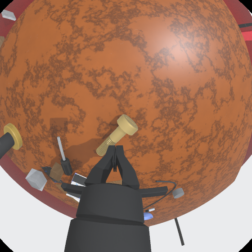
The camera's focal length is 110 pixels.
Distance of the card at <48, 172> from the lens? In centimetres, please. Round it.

around 27 cm

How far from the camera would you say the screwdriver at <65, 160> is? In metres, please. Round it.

around 0.22 m

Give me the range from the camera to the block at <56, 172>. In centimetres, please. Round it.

around 23 cm

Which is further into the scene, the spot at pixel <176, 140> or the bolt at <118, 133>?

the spot at pixel <176, 140>

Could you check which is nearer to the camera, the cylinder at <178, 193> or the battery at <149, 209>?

the cylinder

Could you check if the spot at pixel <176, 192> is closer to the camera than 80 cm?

yes

